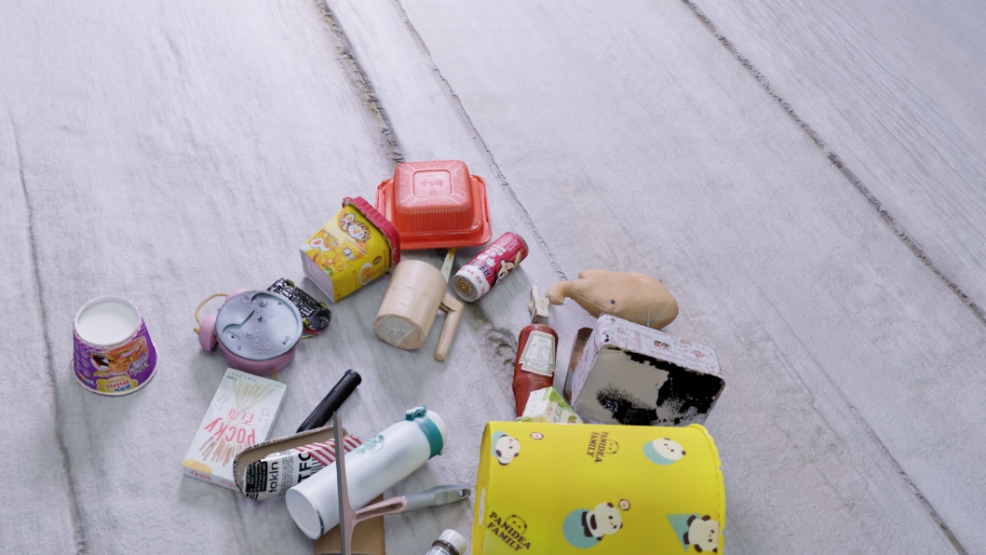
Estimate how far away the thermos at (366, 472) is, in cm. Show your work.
Edges: (293, 522), (442, 418)
True size parallel to the image plane ≈ 22.4 cm
Size in pixels = sqrt((442 - 293)^2 + (522 - 418)^2) = 182 px
Focal length ≈ 850 px
Distance from the camera = focal length * true size / size in pixels = 850 * 22.4 / 182 = 104.6 cm
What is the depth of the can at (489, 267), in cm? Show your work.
Edges: (456, 293), (523, 239)
True size parallel to the image plane ≈ 13.4 cm
Size in pixels = sqrt((523 - 456)^2 + (293 - 239)^2) = 86 px
Distance from the camera = focal length * true size / size in pixels = 850 * 13.4 / 86 = 132.4 cm
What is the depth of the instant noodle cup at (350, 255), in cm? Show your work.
Edges: (384, 216), (316, 287)
True size parallel to the image plane ≈ 14.6 cm
Size in pixels = sqrt((384 - 316)^2 + (287 - 216)^2) = 98 px
Distance from the camera = focal length * true size / size in pixels = 850 * 14.6 / 98 = 126.6 cm
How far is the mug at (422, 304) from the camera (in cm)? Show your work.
Edges: (450, 249), (414, 350)
True size parallel to the image plane ≈ 15.6 cm
Size in pixels = sqrt((450 - 414)^2 + (350 - 249)^2) = 107 px
Distance from the camera = focal length * true size / size in pixels = 850 * 15.6 / 107 = 123.9 cm
